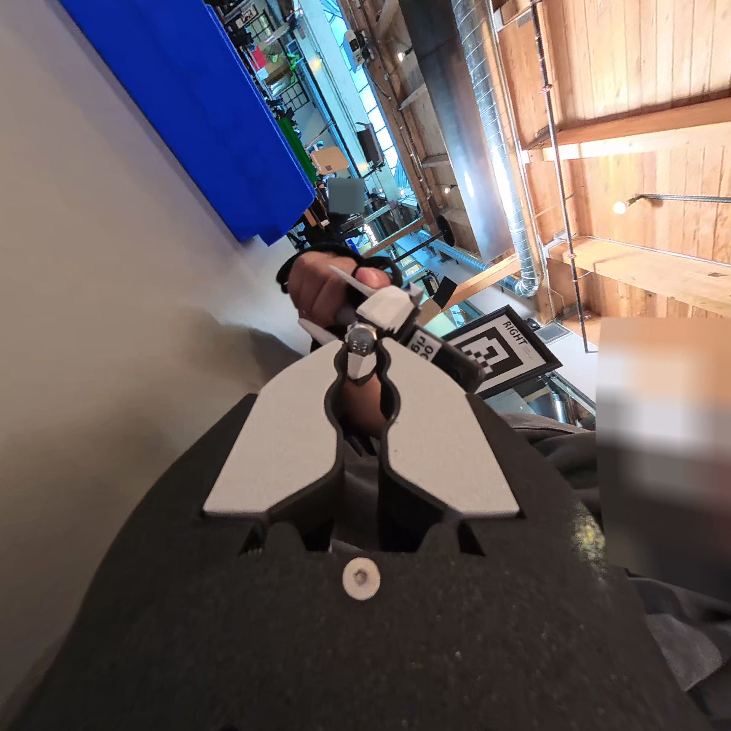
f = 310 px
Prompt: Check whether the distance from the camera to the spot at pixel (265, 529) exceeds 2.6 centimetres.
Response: Yes.

